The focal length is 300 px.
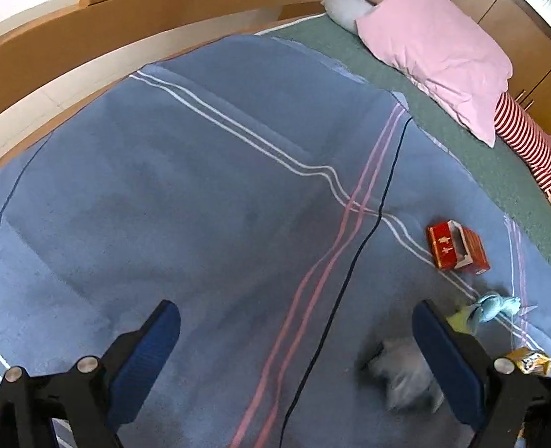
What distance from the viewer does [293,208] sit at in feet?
0.899

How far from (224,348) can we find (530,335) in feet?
1.550

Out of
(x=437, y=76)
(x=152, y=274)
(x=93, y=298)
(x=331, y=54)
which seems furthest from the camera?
(x=437, y=76)

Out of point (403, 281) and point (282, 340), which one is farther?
point (403, 281)

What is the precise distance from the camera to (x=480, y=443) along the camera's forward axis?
3.9 cm

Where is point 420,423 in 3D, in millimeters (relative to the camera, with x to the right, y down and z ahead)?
(127, 182, 202)

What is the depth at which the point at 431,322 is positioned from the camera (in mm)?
90

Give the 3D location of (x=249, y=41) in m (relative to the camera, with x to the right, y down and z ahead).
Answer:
(-0.047, -0.300, 0.429)

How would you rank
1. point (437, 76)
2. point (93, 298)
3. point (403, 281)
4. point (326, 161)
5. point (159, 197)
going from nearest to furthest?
point (93, 298)
point (159, 197)
point (403, 281)
point (326, 161)
point (437, 76)

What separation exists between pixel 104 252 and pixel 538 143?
120.8cm

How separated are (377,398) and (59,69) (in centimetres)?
41.9

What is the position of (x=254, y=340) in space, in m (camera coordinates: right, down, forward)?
(-0.016, 0.081, 0.199)

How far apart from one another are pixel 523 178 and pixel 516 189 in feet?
0.561

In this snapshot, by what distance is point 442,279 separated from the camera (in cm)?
30.5

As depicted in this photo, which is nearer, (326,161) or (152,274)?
(152,274)

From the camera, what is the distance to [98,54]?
244 mm

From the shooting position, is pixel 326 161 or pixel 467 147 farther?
pixel 467 147

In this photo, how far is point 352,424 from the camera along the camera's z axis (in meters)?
0.187

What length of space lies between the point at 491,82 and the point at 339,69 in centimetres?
55.8

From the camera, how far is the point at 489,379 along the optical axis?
58 millimetres

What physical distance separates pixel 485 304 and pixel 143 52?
551 mm

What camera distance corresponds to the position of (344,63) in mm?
528

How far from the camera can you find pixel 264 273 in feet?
0.756
